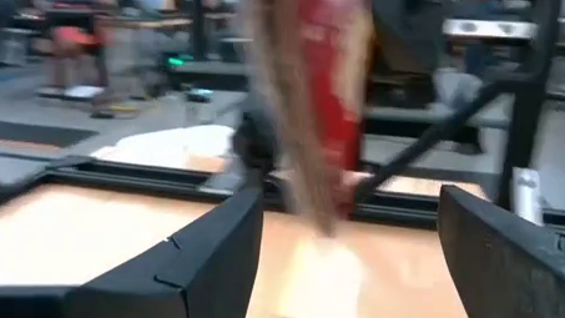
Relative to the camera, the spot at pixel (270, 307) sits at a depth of 0.435 meters.
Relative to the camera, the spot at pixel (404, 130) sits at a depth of 0.908 meters.
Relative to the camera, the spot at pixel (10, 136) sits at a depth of 3.634 meters.
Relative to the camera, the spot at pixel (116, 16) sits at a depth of 4.658 meters.
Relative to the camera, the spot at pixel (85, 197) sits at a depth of 0.674 meters.
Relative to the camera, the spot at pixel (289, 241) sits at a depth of 0.551 meters.
